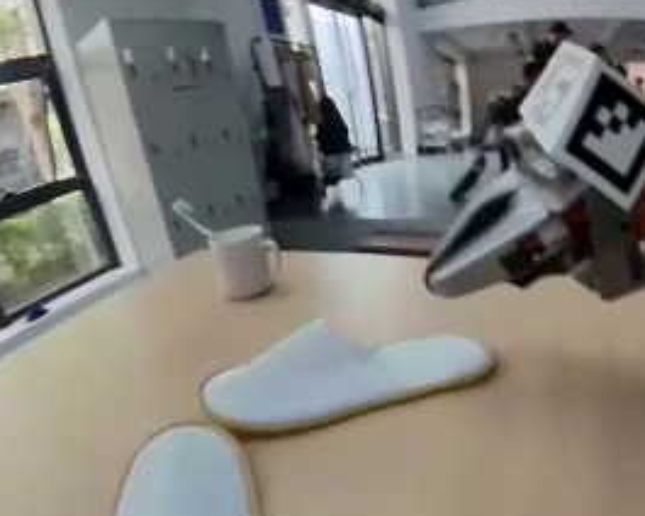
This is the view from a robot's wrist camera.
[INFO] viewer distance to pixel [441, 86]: 22.3 ft
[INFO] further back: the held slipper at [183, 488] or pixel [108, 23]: pixel [108, 23]
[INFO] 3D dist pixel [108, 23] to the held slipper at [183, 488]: 7.3 ft
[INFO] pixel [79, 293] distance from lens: 6.4 ft
